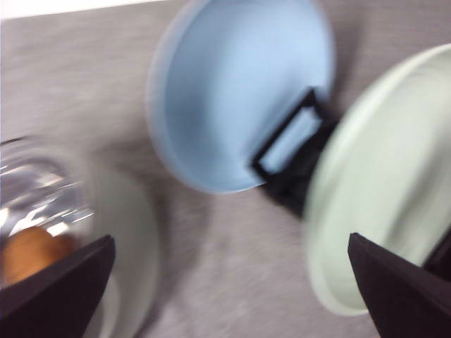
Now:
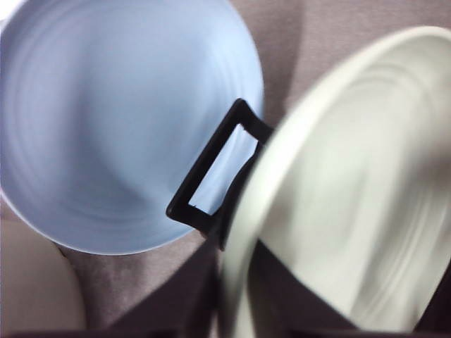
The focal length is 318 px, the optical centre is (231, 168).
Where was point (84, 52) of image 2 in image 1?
[215, 36]
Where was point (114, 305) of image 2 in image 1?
[184, 237]
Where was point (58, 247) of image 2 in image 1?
[140, 190]
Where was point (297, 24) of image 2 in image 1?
[357, 36]
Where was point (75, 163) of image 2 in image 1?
[192, 115]
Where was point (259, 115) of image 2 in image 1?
[322, 102]
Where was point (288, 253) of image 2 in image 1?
[354, 184]
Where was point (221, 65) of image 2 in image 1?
[302, 59]
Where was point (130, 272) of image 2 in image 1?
[199, 214]
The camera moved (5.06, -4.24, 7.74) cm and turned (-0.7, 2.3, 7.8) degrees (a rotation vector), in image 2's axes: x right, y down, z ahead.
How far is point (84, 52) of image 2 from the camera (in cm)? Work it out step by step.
Match in image 1: (215, 36)
Lens distortion: small
Corrected for the turn = (215, 36) rotated by (0.7, -2.3, -7.8) degrees = (184, 35)
Disparity in x = 184 - 84 = 100 px
Pixels from centre = 184 - 231 = -47 px
Depth = (focal length * move right - pixels from centre * move ahead) / disparity = (318 * 5.06 - (-47) * 7.74) / 100 = (1609.08 - (-363.78)) / 100 = 1972.86 / 100 = 19.7 cm
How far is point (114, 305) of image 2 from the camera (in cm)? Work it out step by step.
Match in image 1: (184, 237)
Lens distortion: small
Corrected for the turn = (184, 237) rotated by (0.7, -2.3, -7.8) degrees = (181, 240)
Disparity in x = 181 - 114 = 67 px
Pixels from centre = 181 - 231 = -50 px
Depth = (focal length * move right - pixels from centre * move ahead) / disparity = (318 * 5.06 - (-50) * 7.74) / 67 = (1609.08 - (-387)) / 67 = 1996.08 / 67 = 29.8 cm
